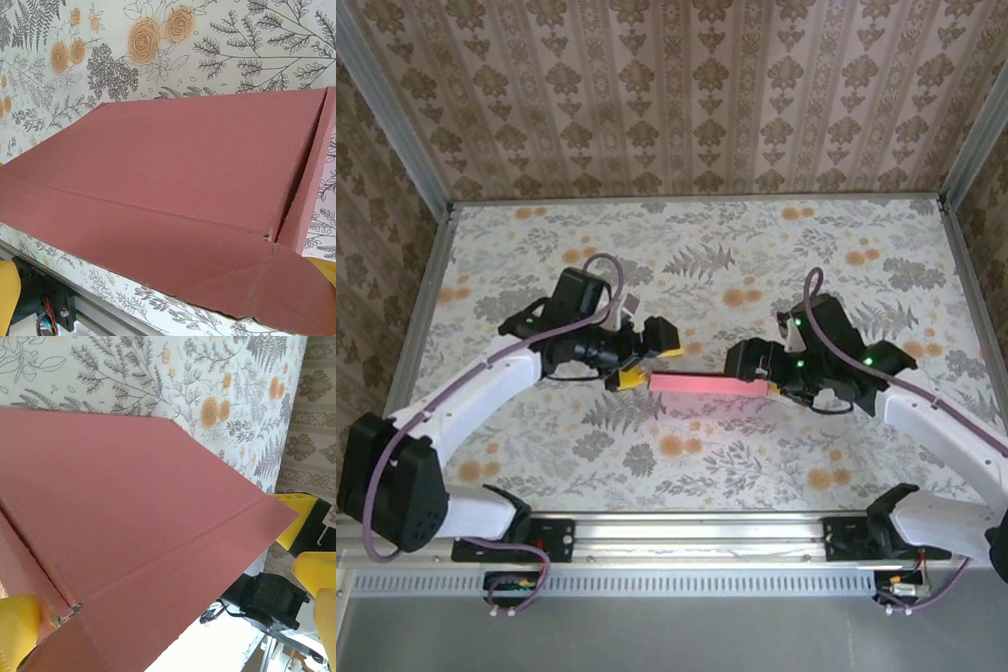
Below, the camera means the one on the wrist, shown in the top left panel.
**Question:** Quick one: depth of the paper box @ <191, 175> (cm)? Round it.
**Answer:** Around 12cm.

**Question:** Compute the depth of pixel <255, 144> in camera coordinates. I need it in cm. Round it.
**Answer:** Approximately 13cm.

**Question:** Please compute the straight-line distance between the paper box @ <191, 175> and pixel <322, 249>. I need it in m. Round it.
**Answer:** They're about 0.13m apart.

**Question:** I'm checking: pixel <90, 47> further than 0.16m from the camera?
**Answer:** Yes.

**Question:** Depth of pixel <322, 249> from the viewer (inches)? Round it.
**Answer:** The depth is 8in.

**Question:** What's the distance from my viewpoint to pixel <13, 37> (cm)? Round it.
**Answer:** Pixel <13, 37> sits about 41cm away.

